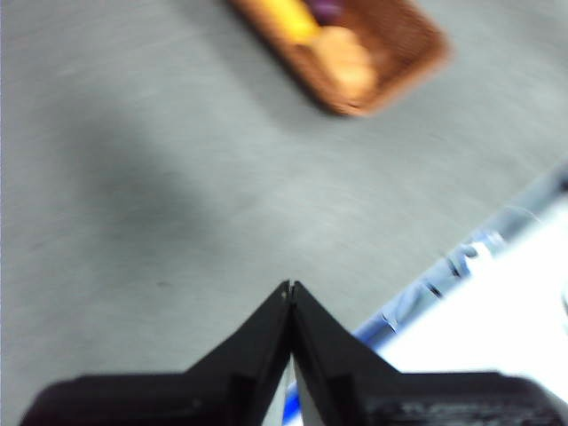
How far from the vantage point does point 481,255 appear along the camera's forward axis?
490 millimetres

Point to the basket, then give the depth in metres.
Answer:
[418,39], 0.532 metres

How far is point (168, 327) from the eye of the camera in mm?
393

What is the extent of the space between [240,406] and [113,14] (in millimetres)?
565

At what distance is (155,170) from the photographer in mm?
447

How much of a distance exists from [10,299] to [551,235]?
0.617 metres

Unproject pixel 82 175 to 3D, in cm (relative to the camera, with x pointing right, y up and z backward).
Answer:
(-22.0, 4.1, -42.9)

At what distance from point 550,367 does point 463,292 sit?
0.127 m

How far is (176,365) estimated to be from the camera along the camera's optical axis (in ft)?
1.257

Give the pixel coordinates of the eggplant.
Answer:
[327,10]

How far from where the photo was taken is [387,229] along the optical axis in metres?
0.477

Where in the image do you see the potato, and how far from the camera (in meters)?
(346, 63), 0.471 meters

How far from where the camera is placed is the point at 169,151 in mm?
458

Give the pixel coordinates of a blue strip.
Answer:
(399, 311)

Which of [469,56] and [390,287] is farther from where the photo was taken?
[469,56]

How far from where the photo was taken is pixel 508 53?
621 mm

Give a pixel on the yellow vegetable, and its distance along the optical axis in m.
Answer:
[289,17], 0.498 m

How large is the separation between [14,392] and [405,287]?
0.392m

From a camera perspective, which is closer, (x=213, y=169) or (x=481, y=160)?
(x=213, y=169)

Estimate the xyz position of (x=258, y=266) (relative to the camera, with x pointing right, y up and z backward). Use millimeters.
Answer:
(-34, -57, -432)

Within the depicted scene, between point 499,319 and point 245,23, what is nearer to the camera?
point 499,319

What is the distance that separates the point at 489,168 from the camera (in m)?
0.538
